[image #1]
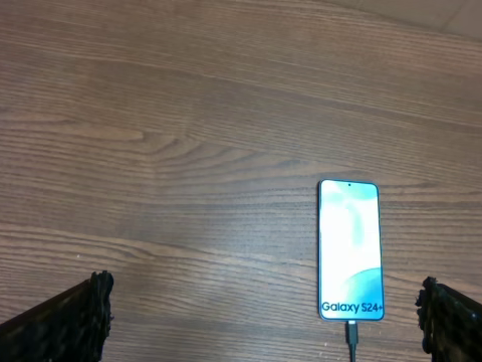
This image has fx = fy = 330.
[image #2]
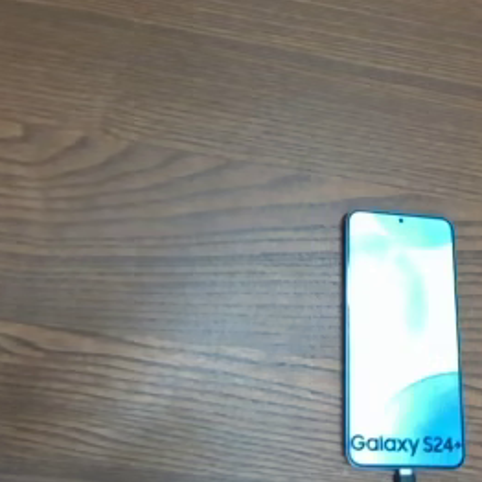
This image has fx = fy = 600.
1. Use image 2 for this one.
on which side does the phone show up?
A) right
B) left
A)
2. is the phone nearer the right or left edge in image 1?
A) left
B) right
B)
